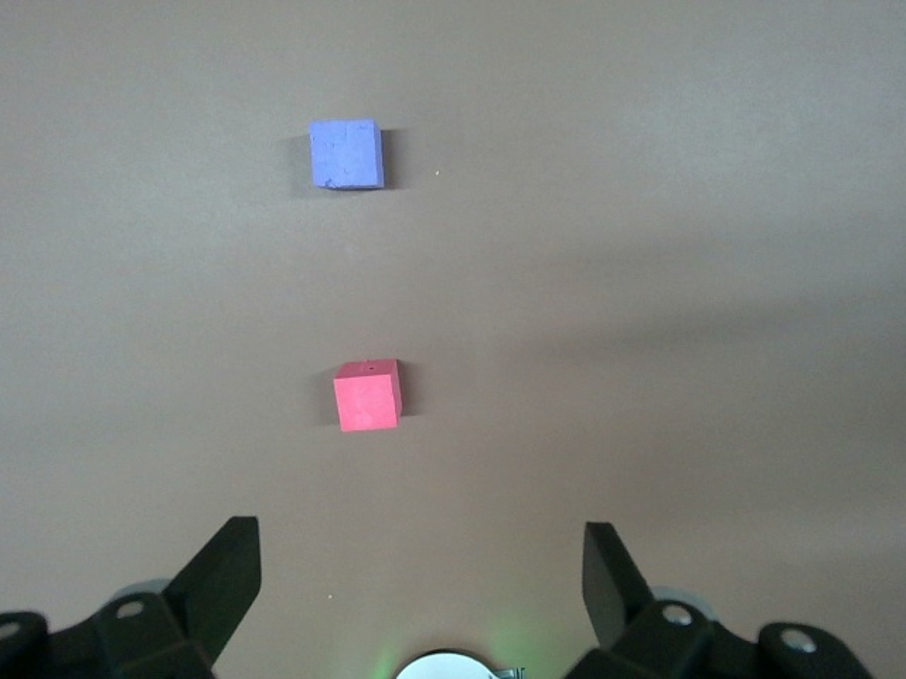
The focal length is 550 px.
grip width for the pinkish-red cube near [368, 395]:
6.8 centimeters
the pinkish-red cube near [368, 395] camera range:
57.0 centimeters
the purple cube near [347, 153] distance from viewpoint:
51.3 centimeters
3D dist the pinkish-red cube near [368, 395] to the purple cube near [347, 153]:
23.9 centimeters
